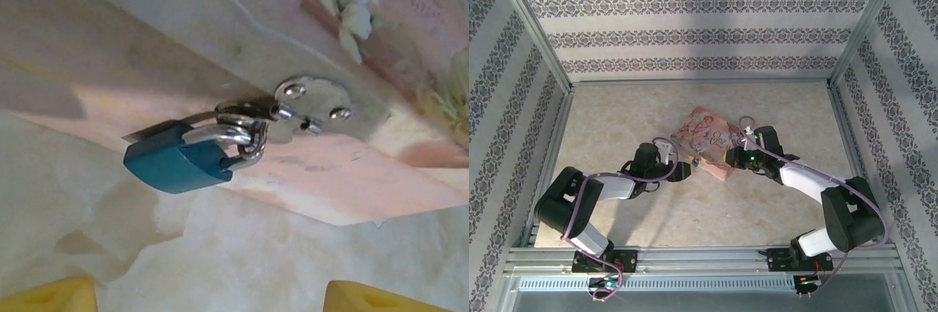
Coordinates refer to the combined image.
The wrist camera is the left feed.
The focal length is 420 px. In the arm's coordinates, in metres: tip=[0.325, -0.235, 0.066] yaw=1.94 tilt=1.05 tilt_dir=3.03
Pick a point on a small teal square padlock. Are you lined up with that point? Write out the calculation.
Small teal square padlock: at (181, 163)
Going straight down, the gripper lands at: (105, 309)
Offset right in the picture: about 0.001 m
Offset up in the picture: about 0.037 m
Picture right, in the arm's axes = (cos(yaw), sin(yaw)) = (cos(1.94), sin(1.94)) = (-0.361, 0.933)
Picture up, in the arm's axes = (-sin(yaw), cos(yaw)) = (-0.933, -0.361)
Move = offset right * picture right + offset up * picture up = 0.001 * (-0.361, 0.933) + 0.037 * (-0.933, -0.361) = (-0.035, -0.012) m
New position = tip + move = (0.325, -0.235) + (-0.035, -0.012) = (0.290, -0.247) m
Length of the move = sqrt((-0.035)^2 + (-0.012)^2) = 0.037 m
Lined up (within 0.02 m)? 0.037 >= 0.02, so no
